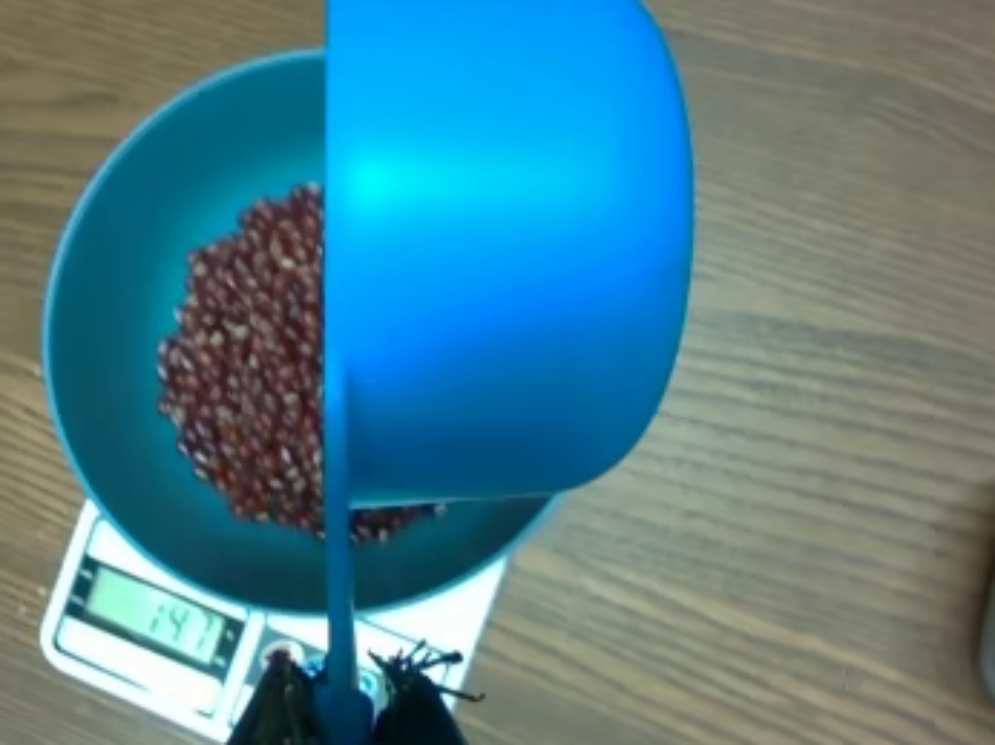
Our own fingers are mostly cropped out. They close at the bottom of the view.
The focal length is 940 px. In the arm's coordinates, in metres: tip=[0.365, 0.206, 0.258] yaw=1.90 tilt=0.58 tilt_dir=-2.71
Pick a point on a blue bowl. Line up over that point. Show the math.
Blue bowl: pixel (225, 148)
Spot straight below the gripper: (418, 589)
Offset right in the picture ≈ -0.065 m
Offset up in the picture ≈ 0.142 m
Picture right, in the arm's axes = (cos(yaw), sin(yaw)) = (cos(1.90), sin(1.90)) = (-0.323, 0.946)
Picture up, in the arm's axes = (-sin(yaw), cos(yaw)) = (-0.946, -0.323)
Move = offset right × picture right + offset up × picture up = -0.065 × (-0.323, 0.946) + 0.142 × (-0.946, -0.323) = (-0.113, -0.107) m
New position = tip + move = (0.365, 0.206) + (-0.113, -0.107) = (0.252, 0.099) m
Distance to move = √((-0.113)² + (-0.107)²) = 0.156 m
Lined up already (within 0.02 m)? 0.156 ≥ 0.02, so no
